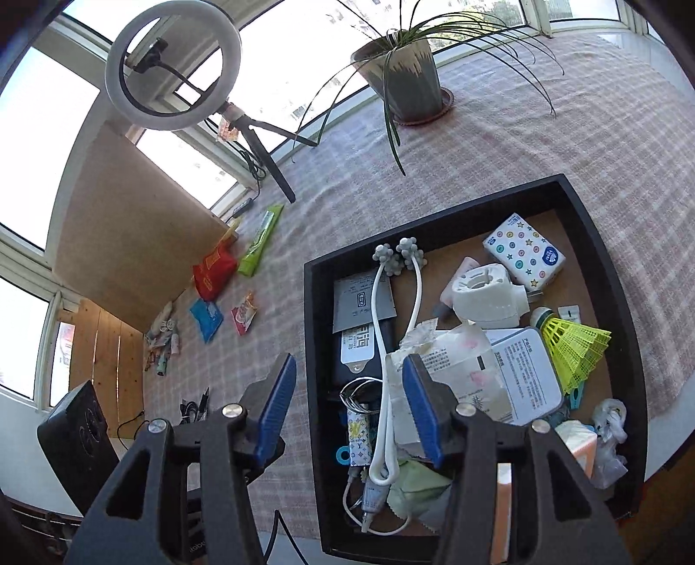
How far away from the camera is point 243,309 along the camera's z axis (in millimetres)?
419

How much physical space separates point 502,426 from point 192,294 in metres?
0.660

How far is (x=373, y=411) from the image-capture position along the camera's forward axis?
22.5 centimetres

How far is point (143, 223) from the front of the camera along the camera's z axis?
44.2 cm

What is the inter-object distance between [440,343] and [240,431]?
15.0 centimetres

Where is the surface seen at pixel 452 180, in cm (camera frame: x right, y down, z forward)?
(13.7, -14.4, 31.2)

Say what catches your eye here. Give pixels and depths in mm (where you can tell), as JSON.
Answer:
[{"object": "patterned tissue pack", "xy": [524, 252], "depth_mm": 212}, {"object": "yellow shuttlecock", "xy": [573, 347], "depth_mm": 140}, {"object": "ring light", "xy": [173, 65]}]

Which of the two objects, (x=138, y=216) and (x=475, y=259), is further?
(x=138, y=216)

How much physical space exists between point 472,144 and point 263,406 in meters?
0.396

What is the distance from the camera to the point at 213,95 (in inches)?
11.79

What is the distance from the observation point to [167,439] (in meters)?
0.058

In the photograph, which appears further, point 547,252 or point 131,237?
point 131,237

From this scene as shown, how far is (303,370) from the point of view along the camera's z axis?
13.07 inches

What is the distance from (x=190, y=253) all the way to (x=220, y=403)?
337mm

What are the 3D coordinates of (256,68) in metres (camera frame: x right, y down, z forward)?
(-0.185, -0.447, 0.379)

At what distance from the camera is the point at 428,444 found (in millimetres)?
73

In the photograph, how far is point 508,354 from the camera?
164mm
